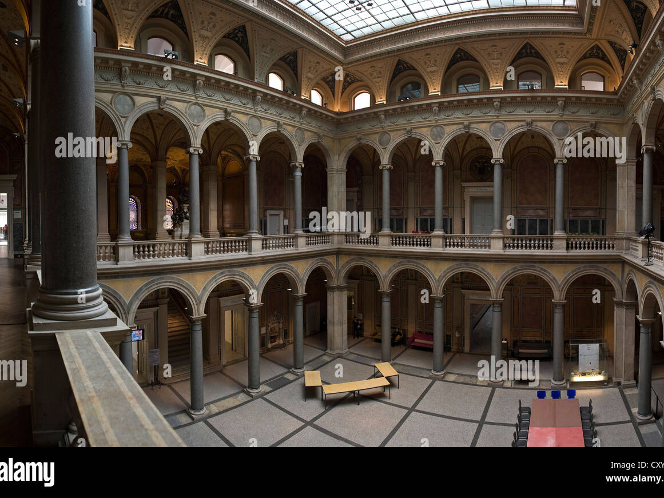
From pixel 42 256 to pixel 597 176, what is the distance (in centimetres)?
2294

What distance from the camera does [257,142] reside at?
56.3ft

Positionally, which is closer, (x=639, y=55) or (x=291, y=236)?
(x=639, y=55)

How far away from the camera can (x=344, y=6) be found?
676 inches

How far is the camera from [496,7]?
17.3 metres

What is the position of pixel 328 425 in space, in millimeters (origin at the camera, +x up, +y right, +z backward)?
(-6051, -109, -14115)

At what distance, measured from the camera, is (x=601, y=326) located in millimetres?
20738

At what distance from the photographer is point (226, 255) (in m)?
16.1

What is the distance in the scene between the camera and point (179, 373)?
1846 cm

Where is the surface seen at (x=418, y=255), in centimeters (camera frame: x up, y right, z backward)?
(-29, 404, -1902)

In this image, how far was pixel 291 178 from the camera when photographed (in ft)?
77.1

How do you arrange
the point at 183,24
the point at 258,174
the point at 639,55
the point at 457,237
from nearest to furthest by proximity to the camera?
1. the point at 639,55
2. the point at 183,24
3. the point at 457,237
4. the point at 258,174

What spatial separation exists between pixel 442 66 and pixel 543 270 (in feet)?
34.3

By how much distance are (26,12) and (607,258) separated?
69.8ft

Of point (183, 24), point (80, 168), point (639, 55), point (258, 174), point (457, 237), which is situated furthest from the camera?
point (258, 174)

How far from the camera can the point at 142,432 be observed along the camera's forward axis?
8.12 ft

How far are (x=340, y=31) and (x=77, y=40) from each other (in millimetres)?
17225

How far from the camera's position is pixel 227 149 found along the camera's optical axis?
70.7ft

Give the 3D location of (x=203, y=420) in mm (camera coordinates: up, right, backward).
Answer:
(-6048, -4526, -14614)

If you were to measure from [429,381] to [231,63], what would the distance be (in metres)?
16.1

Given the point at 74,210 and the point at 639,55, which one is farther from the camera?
the point at 639,55

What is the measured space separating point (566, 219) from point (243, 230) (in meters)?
16.7

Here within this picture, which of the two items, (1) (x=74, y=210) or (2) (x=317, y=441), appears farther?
(2) (x=317, y=441)
